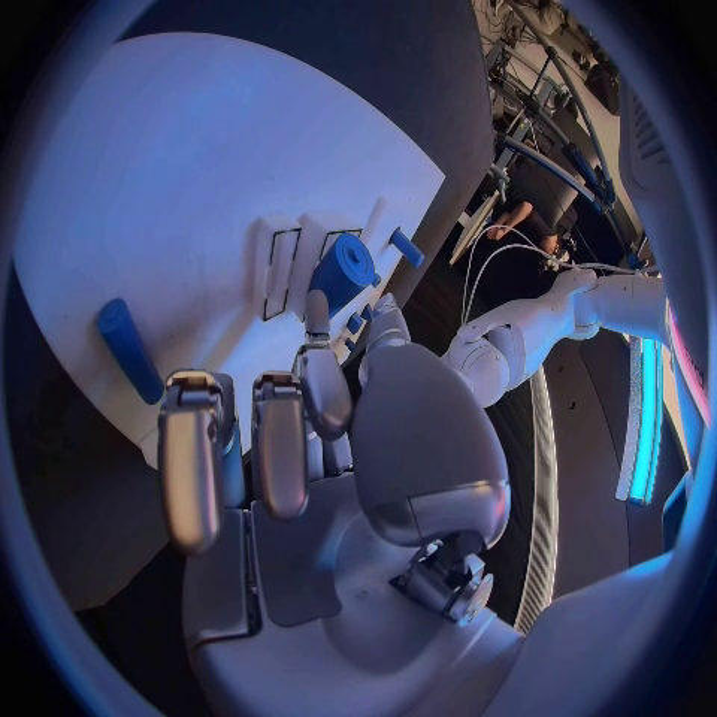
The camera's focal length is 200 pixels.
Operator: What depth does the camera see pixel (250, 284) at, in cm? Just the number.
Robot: 11.3
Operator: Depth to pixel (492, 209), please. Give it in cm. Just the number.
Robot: 113.9
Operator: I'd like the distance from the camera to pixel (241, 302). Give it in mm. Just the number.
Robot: 115
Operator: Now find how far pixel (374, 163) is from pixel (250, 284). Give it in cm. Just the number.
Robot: 11.7
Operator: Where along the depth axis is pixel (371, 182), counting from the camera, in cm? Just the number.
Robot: 14.0
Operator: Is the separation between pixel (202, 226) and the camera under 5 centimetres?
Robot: No
